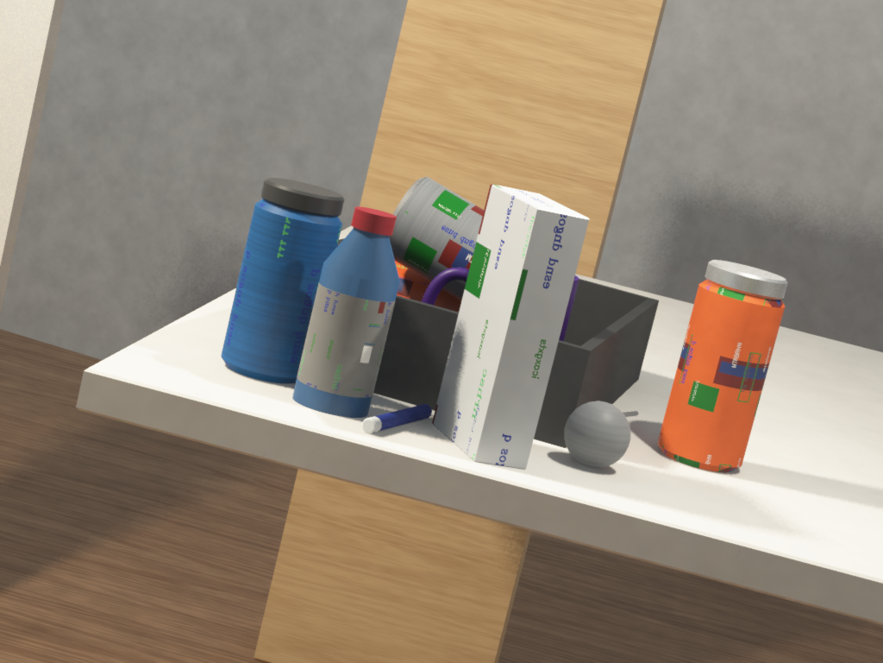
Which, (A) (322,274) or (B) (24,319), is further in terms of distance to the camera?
(B) (24,319)

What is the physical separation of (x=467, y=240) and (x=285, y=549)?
4.604ft

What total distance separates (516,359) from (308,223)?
191 mm

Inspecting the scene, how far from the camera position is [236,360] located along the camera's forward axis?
1.534m

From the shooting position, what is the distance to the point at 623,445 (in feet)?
4.918

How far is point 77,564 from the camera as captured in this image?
331.2 cm

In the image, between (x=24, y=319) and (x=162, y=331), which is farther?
(x=24, y=319)

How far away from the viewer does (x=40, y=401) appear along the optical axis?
13.973 feet

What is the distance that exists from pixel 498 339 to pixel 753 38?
2.978 meters

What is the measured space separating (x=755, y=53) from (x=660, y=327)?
2.131 metres

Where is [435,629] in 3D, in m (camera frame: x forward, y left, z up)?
(3.034, 0.009, -0.428)

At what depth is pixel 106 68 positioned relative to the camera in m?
4.691

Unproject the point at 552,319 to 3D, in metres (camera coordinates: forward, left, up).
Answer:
(1.436, -0.075, 0.008)

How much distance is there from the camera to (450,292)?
5.730ft

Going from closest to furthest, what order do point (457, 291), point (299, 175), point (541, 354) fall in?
point (541, 354) → point (457, 291) → point (299, 175)

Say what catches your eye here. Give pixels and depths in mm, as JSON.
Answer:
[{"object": "ball", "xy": [597, 434], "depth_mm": 1490}, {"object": "bottle", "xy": [350, 319], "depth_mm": 1469}]

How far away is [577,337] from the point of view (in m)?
1.924

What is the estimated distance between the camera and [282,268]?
1516 millimetres
